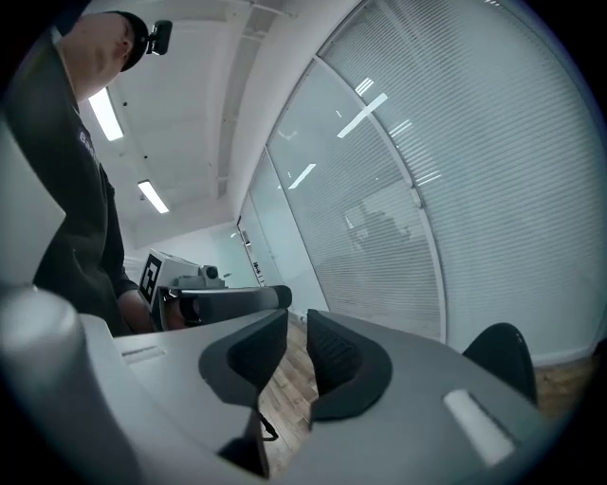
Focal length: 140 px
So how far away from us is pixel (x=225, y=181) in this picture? Around 283.4 centimetres.
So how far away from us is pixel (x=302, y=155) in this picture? That's 116.2 centimetres.
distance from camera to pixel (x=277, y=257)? 219.6 centimetres from the camera.
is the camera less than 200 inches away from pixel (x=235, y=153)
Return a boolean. True
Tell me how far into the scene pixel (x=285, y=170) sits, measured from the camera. About 142.0 centimetres.
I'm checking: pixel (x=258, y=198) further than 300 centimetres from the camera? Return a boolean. False
